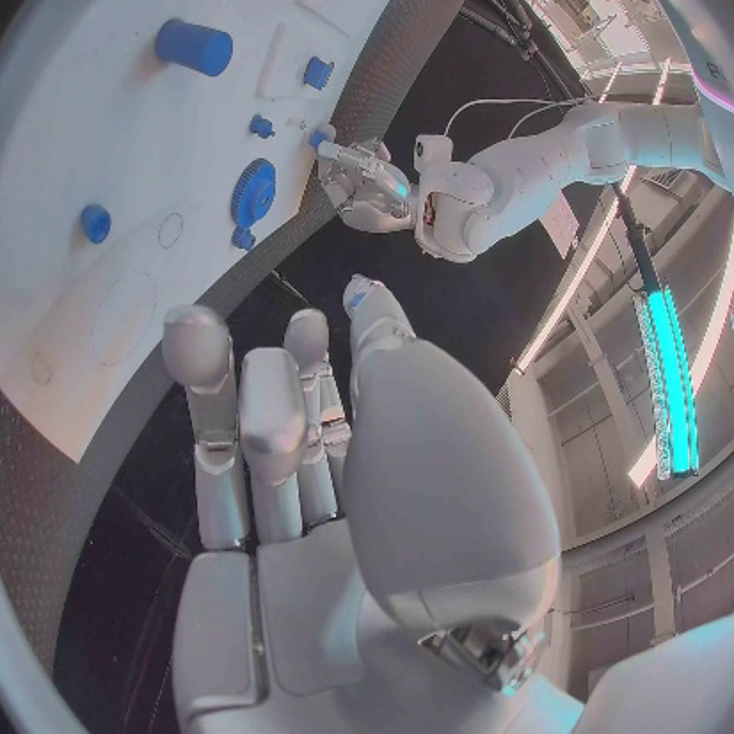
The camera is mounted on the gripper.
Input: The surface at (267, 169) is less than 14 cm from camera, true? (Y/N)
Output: N
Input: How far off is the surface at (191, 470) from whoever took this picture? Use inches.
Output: It's about 24.4 in away.
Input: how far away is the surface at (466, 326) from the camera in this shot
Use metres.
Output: It's 1.108 m away.
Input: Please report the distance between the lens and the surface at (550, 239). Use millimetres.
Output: The surface at (550, 239) sits about 902 mm away.
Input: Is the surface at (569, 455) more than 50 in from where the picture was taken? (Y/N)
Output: Y
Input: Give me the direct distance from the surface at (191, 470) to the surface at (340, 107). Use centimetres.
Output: I'd say 83.6 cm.
